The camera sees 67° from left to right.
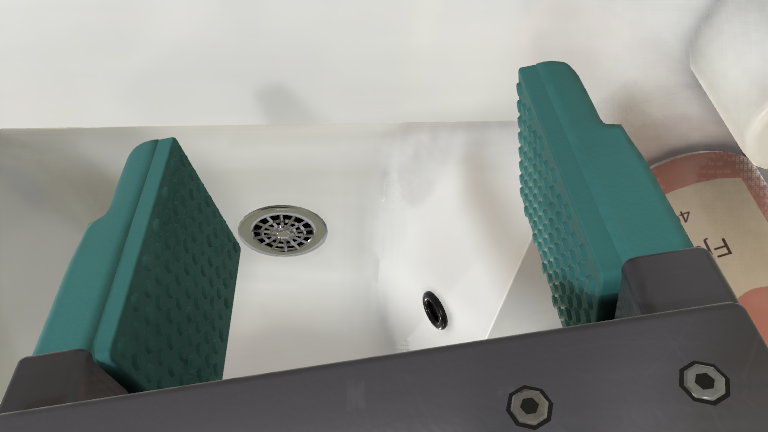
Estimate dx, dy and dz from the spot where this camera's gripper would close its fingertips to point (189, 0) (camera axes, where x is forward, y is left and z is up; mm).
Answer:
(19, 45, 45)

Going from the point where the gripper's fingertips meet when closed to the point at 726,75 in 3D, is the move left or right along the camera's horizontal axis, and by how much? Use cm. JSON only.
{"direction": "right", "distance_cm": 9.9}

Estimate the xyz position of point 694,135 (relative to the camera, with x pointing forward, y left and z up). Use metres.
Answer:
(0.207, -0.111, 0.029)

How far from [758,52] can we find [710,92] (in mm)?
22

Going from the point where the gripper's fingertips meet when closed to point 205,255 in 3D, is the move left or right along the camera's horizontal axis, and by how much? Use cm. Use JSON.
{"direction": "left", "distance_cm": 3.4}

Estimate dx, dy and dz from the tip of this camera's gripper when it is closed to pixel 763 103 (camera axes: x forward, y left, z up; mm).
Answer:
(15, -101, 18)

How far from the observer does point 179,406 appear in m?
0.069

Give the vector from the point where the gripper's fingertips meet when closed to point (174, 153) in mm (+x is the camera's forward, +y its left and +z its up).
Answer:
(-12, 38, 2)

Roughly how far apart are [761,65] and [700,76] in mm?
27

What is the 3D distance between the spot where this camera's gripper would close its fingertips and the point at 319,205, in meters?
0.267

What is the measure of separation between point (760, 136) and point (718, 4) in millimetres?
41

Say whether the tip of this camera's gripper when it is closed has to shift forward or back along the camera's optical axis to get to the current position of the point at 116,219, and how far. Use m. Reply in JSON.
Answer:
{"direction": "back", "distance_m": 0.026}

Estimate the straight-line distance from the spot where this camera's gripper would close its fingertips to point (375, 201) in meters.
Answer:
0.263

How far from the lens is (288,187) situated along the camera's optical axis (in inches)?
14.78

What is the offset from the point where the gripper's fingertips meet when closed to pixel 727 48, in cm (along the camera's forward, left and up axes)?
(2.7, -9.9, 3.5)

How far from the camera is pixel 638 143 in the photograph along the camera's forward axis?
208 mm

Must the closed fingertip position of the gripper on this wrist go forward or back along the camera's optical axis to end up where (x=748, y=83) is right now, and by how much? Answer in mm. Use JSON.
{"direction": "forward", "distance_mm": 20}

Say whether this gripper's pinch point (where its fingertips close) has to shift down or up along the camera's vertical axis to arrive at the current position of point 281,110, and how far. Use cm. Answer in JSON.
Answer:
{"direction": "up", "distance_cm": 2.3}

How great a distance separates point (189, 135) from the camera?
0.310 meters

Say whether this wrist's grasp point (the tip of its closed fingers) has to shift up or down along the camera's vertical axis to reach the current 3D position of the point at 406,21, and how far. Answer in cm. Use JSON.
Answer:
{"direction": "up", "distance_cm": 4.3}
